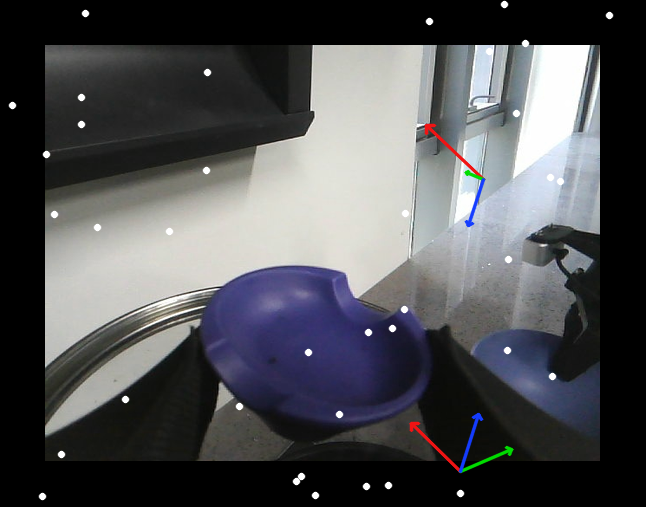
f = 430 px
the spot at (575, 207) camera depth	42.1 inches
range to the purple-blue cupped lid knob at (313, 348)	4.7 inches
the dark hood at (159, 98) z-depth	11.5 inches
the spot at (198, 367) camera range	3.6 inches
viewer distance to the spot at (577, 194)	45.6 inches
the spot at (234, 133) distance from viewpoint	13.0 inches
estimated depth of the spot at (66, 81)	9.7 inches
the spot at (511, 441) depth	2.6 inches
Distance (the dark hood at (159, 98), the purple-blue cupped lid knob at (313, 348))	9.4 inches
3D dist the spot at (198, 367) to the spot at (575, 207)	46.4 inches
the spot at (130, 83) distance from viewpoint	10.9 inches
